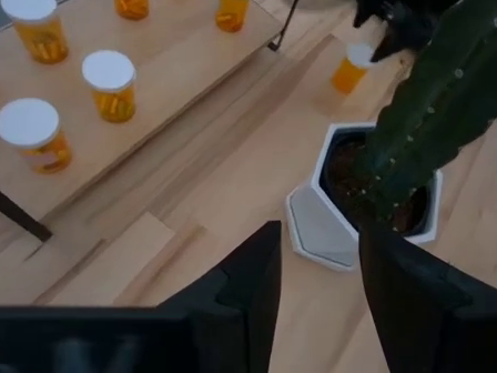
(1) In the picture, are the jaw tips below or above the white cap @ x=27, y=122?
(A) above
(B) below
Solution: B
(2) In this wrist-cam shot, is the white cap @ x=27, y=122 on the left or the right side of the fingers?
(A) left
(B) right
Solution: A
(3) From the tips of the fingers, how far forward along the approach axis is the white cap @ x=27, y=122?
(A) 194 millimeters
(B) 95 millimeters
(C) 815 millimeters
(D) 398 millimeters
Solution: A
